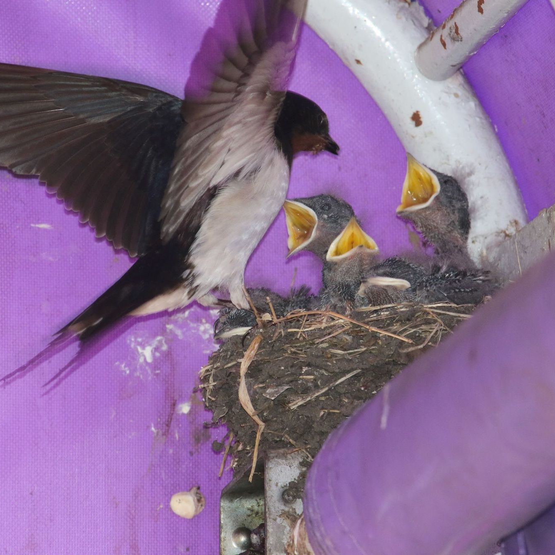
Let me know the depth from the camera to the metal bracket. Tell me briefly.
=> 57.6 centimeters or so.
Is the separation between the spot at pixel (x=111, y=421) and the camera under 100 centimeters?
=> Yep
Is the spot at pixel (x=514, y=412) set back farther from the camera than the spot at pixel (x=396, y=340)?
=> Nope
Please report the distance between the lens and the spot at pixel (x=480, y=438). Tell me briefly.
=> About 33.0 centimeters from the camera.
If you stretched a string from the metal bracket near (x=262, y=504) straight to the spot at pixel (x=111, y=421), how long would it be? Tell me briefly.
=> Around 8.4 centimeters.
